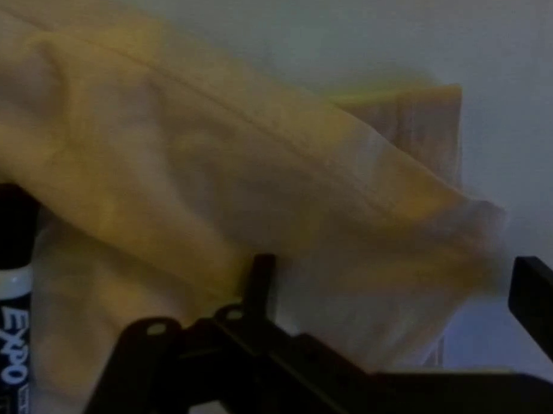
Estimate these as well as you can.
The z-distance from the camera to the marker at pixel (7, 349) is 17.7 centimeters.
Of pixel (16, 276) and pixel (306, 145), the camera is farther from pixel (16, 276).
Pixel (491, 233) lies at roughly 15.3 centimeters from the camera.
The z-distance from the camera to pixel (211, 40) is 15.7 centimeters.
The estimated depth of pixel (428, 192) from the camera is 14.8 centimeters.
